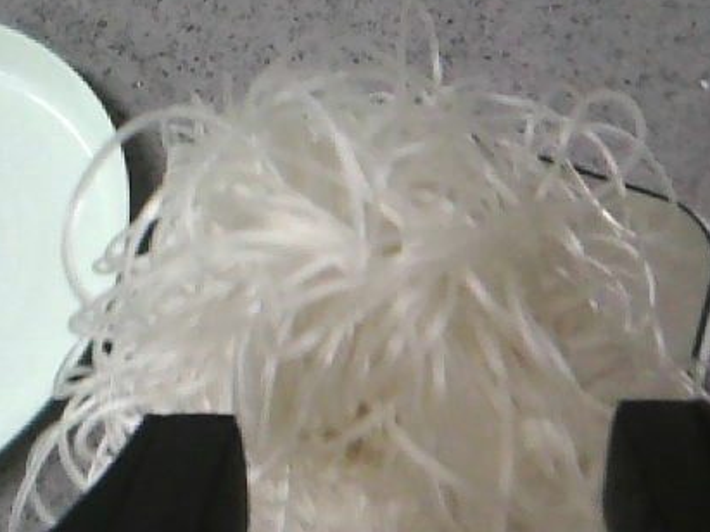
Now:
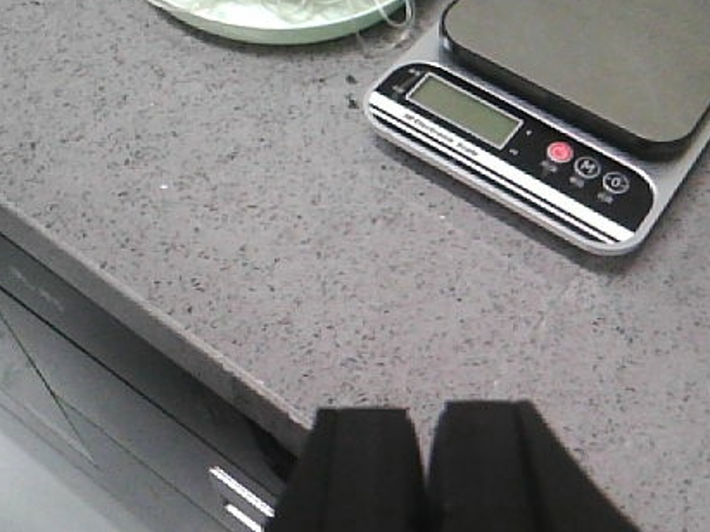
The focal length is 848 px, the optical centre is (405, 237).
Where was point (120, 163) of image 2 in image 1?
out of view
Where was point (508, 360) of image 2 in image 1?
out of view
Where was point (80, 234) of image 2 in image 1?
out of view
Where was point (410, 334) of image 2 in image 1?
out of view
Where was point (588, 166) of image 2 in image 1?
out of view
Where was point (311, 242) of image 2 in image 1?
out of view
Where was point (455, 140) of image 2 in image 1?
out of view
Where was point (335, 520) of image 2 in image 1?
on the gripper
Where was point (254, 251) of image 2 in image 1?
out of view
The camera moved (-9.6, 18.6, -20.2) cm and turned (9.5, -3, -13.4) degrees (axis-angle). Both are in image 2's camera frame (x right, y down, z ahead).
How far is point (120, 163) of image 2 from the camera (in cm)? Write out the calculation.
Match in image 1: out of view, so can't triangulate
Depth by eye ≈ 39.9 cm
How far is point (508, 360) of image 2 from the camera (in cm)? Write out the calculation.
Match in image 1: out of view, so can't triangulate
Depth by eye ≈ 35.4 cm
